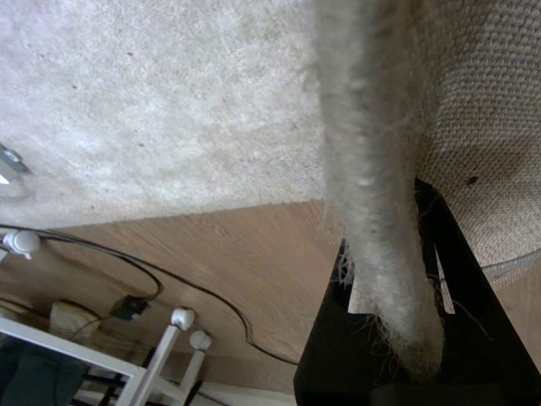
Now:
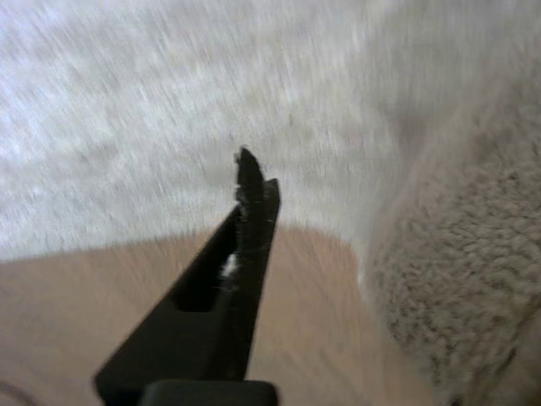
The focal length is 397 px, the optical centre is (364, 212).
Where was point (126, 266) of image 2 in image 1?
[319, 219]
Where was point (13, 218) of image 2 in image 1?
[237, 177]
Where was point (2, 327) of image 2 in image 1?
[223, 257]
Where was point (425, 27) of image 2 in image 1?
out of view
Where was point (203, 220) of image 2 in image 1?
hidden
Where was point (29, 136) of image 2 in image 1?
[254, 109]
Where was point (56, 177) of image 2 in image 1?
[271, 143]
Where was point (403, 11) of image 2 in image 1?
out of view
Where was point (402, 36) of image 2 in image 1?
out of view
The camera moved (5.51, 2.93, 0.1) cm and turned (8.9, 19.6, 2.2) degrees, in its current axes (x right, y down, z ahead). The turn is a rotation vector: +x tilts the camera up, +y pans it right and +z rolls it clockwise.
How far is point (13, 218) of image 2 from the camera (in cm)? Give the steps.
Same point in image 1: (237, 177)
Lens distortion: too large to triangulate
Depth ≈ 40.6 cm
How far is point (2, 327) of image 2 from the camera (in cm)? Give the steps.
Same point in image 1: (223, 257)
Lens distortion: too large to triangulate
Depth ≈ 55.4 cm
